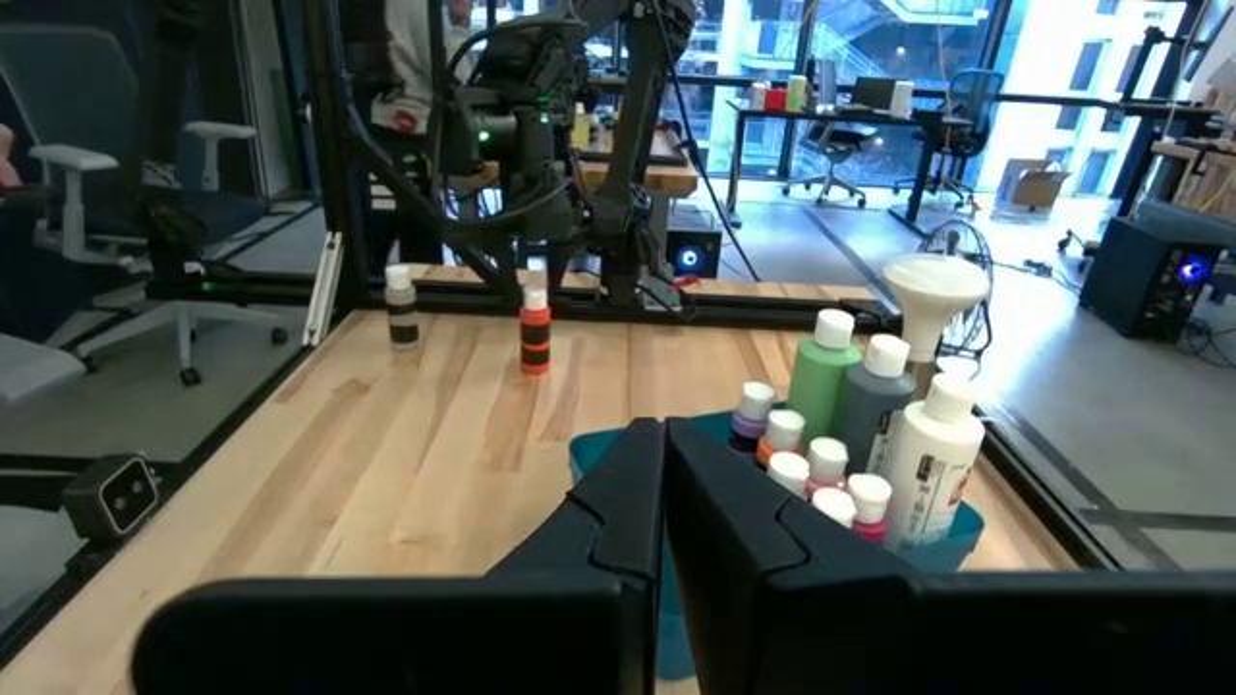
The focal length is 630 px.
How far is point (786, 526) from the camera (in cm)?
6.7
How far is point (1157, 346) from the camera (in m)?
2.719
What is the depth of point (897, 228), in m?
4.094
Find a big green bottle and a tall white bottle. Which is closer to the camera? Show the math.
Big green bottle: pixel (825, 356), depth ≈ 48.2 cm
Tall white bottle: pixel (937, 441), depth ≈ 39.2 cm
Compare the depths: 39.2 < 48.2
Closer to the camera: tall white bottle
